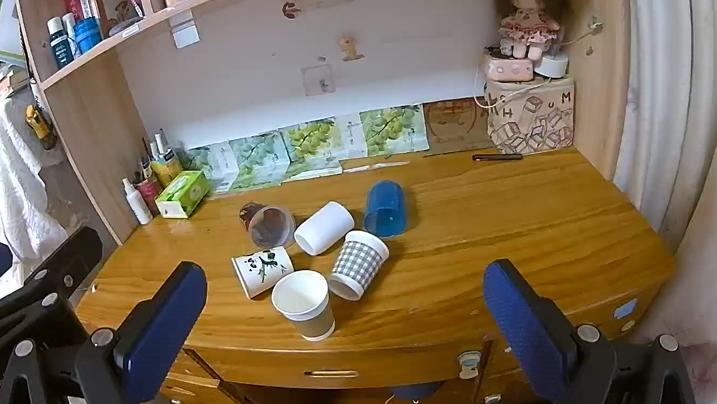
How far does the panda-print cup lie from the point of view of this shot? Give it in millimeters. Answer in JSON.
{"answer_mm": 479}

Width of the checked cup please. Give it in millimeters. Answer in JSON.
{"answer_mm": 59}

